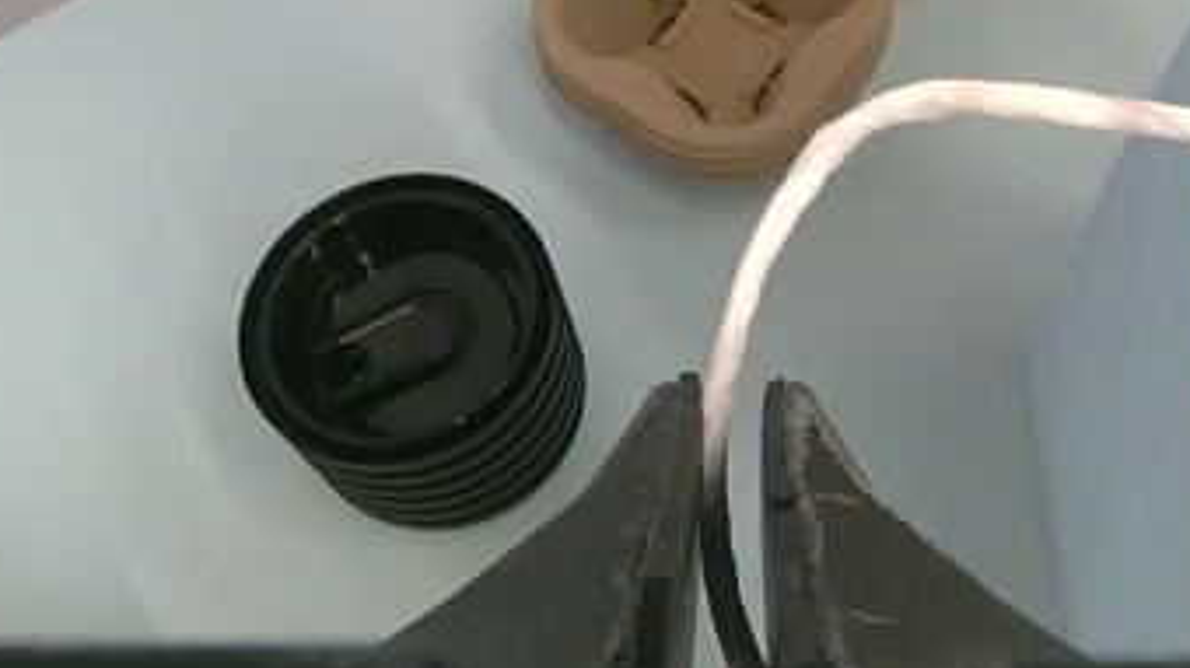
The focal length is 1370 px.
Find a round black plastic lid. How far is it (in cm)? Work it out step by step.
Position in the image: (407, 337)
Edges: (298, 222), (548, 472)
Size in pixels = sqrt((548 - 298)**2 + (472 - 222)**2) = 354 px
Actual size ~ 10.3 cm
Depth = focal length * actual size / size in pixels = 1370 * 10.3 / 354 = 39.9 cm
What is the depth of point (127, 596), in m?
0.428
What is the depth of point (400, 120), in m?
0.497
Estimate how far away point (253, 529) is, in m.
0.436
